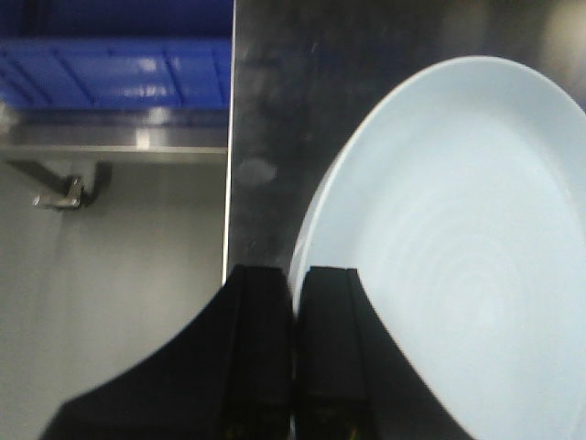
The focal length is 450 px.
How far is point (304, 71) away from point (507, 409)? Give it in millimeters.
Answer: 226 mm
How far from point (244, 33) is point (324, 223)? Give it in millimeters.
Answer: 214 mm
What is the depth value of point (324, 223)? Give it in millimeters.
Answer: 144 mm
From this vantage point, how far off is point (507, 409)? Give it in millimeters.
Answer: 172 mm
